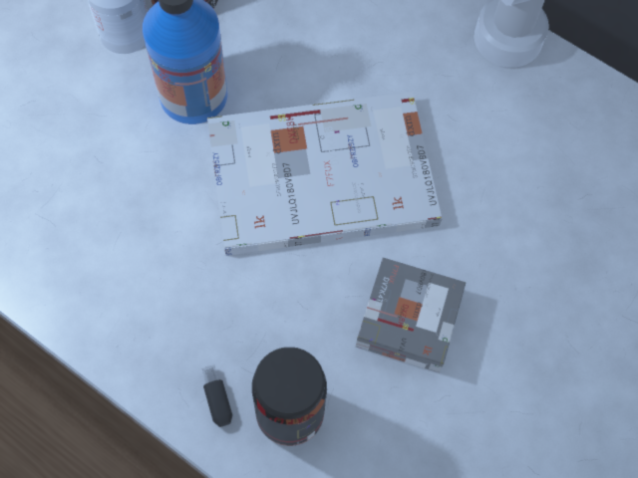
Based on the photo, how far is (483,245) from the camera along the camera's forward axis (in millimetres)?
911

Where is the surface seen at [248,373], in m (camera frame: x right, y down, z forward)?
(-0.063, 0.121, 0.857)

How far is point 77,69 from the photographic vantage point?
97.9 cm

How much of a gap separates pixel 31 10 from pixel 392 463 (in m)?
0.598

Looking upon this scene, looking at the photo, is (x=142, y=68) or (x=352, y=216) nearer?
(x=352, y=216)

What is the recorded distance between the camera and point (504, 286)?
895mm

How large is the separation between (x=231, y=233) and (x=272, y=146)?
100mm

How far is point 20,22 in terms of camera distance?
100.0 centimetres

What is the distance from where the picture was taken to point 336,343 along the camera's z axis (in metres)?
0.870

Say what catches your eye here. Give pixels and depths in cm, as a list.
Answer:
- book [321, 173]: 91.9 cm
- jar [289, 395]: 73.5 cm

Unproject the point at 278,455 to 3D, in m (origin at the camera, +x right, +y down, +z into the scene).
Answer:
(-0.035, 0.188, 0.828)

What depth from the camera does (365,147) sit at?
0.931 metres

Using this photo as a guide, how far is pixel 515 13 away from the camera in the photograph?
3.053 feet

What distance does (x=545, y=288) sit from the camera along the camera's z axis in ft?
2.938

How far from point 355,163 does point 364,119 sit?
5.1cm

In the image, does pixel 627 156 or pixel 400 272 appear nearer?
pixel 400 272

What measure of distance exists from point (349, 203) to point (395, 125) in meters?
0.097
